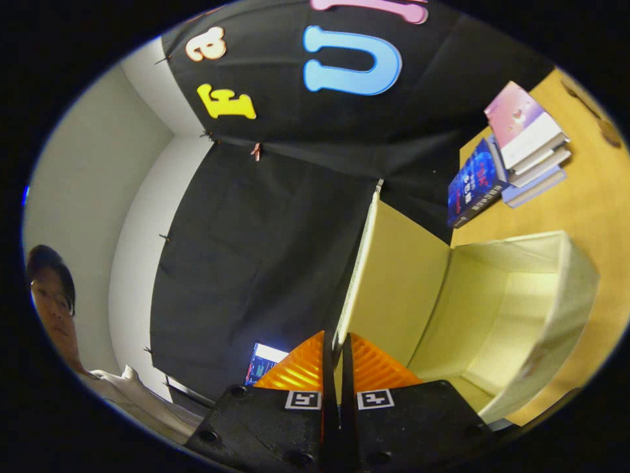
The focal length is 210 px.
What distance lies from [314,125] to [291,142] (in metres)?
0.230

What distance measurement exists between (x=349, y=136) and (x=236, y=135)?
2.307 ft

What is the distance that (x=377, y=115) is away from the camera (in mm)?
651

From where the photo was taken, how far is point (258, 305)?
36.48 inches

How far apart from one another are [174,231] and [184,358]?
848mm

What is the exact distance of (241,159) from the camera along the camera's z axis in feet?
3.873

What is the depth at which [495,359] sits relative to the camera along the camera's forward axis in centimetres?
18.7

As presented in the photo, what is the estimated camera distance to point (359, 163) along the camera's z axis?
0.970 metres

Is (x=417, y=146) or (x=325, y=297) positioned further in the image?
(x=325, y=297)

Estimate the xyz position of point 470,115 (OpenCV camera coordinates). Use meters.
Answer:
(0.473, -0.457, 0.440)

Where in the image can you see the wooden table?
[602,197]

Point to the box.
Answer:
(560, 309)

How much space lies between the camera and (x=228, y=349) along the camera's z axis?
87.9 centimetres

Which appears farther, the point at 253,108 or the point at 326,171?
the point at 326,171

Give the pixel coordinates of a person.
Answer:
(54,295)

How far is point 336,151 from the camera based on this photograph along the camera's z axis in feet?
3.189

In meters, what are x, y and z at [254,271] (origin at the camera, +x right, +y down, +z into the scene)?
(-0.289, 0.185, 0.975)

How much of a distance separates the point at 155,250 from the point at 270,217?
35.78 inches

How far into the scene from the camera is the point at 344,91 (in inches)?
22.52

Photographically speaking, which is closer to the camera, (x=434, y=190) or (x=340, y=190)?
(x=434, y=190)
